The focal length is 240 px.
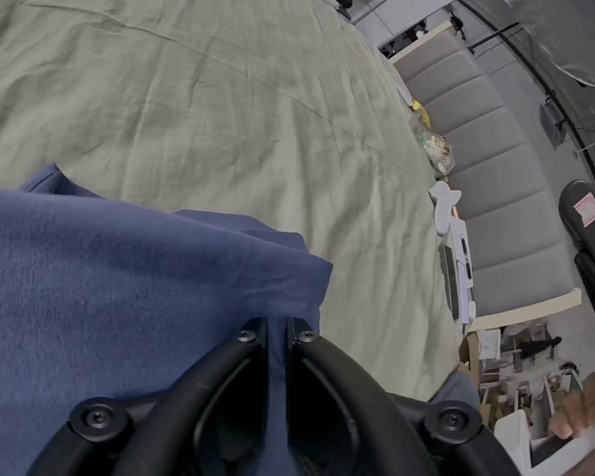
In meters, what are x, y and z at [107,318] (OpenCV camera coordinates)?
(-0.078, 0.036, 0.077)

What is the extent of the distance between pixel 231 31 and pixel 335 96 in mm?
174

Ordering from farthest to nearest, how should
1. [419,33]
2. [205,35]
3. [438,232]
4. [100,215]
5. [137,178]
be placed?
1. [419,33]
2. [438,232]
3. [205,35]
4. [137,178]
5. [100,215]

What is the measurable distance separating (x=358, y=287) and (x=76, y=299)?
210mm

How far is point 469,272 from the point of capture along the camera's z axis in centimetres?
62.3

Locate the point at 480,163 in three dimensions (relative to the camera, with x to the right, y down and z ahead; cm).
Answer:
(62.4, -23.1, 64.6)

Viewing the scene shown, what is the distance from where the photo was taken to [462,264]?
0.577 meters

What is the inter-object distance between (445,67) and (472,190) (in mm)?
533

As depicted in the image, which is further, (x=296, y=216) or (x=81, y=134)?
(x=296, y=216)

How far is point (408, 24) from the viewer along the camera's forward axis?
65.85 inches

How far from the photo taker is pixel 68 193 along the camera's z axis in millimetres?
79

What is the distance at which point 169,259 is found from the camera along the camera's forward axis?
0.098 m

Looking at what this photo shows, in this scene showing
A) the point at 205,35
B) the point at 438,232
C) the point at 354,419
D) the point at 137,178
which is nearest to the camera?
the point at 354,419

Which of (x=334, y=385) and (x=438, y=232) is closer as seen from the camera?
(x=334, y=385)

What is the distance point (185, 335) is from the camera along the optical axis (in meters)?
0.100

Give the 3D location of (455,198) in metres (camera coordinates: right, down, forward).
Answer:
(0.449, -0.100, 0.592)

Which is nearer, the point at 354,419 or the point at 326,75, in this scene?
the point at 354,419

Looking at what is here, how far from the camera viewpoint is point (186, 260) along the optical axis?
10.3 cm

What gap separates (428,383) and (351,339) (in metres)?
0.199

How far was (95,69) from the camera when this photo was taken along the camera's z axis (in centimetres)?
9.0

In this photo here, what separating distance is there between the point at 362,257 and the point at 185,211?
0.175m

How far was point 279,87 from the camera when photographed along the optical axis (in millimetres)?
218

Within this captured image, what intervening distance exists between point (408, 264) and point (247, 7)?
0.431 metres
